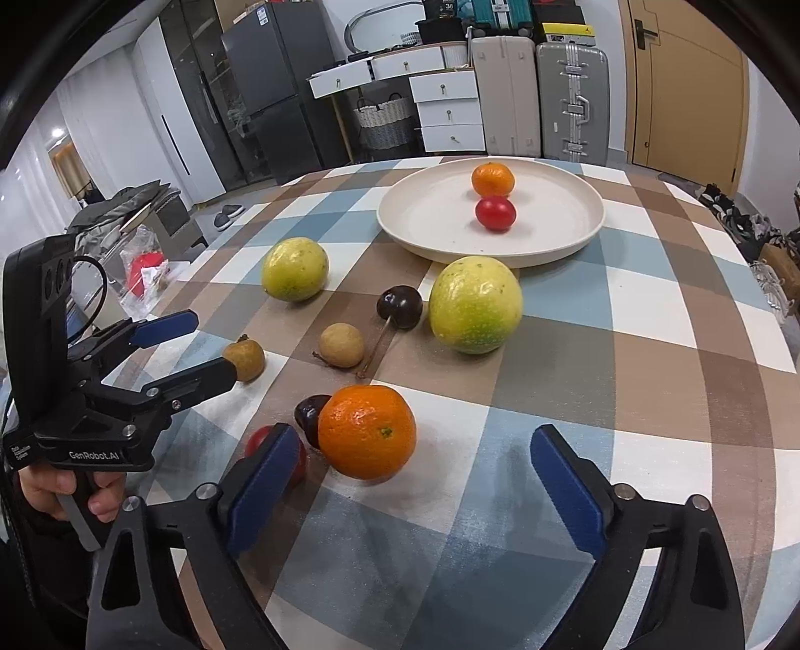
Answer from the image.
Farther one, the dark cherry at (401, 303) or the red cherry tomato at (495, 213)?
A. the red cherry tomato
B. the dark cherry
A.

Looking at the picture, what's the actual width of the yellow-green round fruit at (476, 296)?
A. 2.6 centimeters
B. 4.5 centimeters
B.

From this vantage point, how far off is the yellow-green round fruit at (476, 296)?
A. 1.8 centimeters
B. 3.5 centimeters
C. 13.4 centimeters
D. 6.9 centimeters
C.

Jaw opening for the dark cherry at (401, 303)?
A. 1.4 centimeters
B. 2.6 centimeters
B.

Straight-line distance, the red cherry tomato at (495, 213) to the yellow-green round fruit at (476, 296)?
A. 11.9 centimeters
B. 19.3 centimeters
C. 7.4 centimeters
A.

